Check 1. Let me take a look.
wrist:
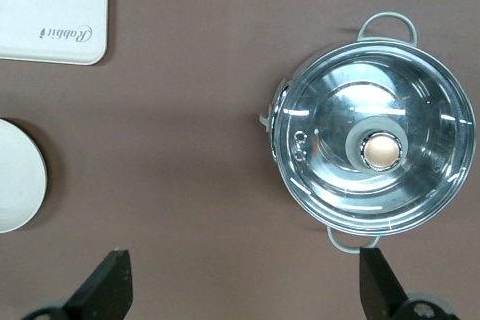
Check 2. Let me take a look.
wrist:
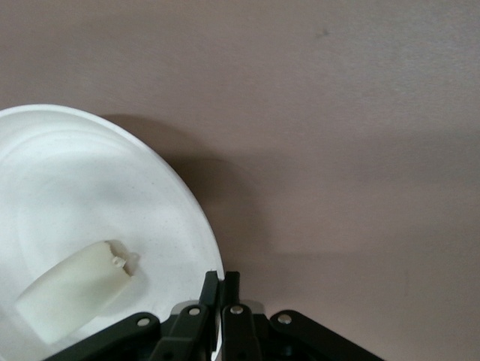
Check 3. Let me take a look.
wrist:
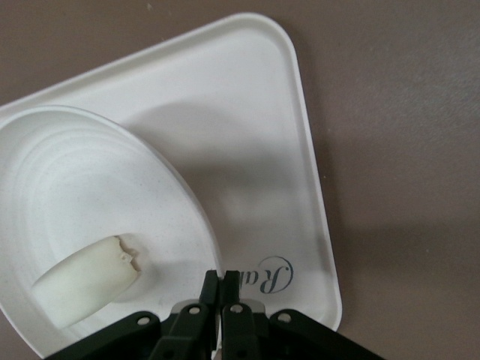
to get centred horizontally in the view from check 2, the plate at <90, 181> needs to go right.
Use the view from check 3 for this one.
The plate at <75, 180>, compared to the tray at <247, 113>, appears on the left side in the image.
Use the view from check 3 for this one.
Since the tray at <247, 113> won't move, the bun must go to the right in the image to meet it.
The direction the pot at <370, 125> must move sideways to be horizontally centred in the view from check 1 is left.
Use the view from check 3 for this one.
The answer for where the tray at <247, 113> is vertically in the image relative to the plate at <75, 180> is up.
